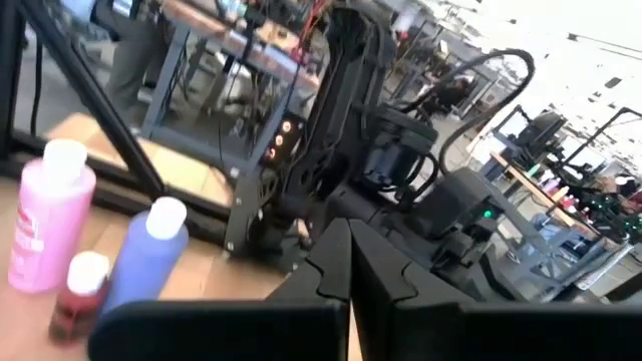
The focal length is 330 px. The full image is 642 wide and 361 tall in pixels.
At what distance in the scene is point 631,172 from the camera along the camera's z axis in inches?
124.51

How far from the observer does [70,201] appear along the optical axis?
0.273 m

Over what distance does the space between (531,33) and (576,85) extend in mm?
945

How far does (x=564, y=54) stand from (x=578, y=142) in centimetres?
147.1

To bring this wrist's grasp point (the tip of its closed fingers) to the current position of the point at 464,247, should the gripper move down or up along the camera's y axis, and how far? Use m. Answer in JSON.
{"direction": "down", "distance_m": 0.036}

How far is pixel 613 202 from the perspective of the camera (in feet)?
9.800

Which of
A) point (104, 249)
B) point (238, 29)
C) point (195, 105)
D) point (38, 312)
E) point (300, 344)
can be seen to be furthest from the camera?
point (195, 105)

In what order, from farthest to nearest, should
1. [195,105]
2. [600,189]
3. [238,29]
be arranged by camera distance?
[600,189], [195,105], [238,29]

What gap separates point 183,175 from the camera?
1.868ft

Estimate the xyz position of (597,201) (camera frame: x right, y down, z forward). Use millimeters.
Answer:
(2578, 216, 2995)

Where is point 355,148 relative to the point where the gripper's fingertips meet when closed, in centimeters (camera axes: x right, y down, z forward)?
(2.5, -4.7, 21.2)

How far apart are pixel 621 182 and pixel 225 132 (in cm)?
367.3

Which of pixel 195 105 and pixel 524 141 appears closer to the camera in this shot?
pixel 195 105

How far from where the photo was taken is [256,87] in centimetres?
254.4

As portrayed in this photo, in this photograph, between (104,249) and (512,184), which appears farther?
(512,184)

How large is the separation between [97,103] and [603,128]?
4.464 metres

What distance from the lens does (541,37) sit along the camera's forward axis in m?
4.337

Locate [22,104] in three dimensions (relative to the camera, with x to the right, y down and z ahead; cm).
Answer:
(-35.7, -8.8, 38.9)

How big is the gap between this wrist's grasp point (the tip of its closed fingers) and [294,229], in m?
0.464

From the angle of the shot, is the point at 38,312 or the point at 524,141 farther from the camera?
the point at 524,141

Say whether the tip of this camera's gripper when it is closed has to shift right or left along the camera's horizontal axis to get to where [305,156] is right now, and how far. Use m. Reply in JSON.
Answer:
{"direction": "left", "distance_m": 0.028}

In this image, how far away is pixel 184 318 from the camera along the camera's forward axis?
0.034 m

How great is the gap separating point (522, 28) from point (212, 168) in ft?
17.519

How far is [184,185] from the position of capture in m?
0.553

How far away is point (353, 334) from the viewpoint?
49.3 cm

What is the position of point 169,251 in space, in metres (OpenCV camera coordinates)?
(-0.128, 0.062, 0.276)

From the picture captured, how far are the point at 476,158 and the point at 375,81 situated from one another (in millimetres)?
4239
